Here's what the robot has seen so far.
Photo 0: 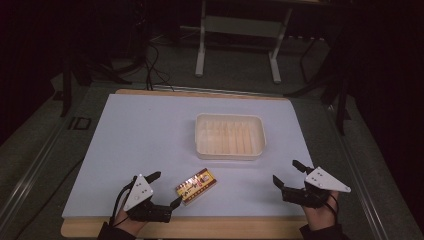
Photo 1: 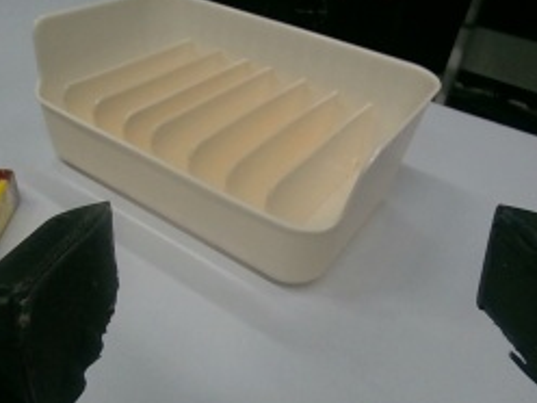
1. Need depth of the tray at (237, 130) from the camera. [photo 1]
about 11.1 in
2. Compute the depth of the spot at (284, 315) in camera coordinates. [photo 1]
about 9.8 in
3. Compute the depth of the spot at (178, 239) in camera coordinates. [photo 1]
about 11.2 in
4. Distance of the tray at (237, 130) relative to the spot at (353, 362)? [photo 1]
about 5.7 in
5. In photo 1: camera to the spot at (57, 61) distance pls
about 12.5 in
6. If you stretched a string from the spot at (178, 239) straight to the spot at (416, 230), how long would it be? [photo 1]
about 6.2 in
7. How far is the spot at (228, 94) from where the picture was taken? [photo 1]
about 12.1 in
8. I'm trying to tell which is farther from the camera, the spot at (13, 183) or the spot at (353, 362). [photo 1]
the spot at (13, 183)
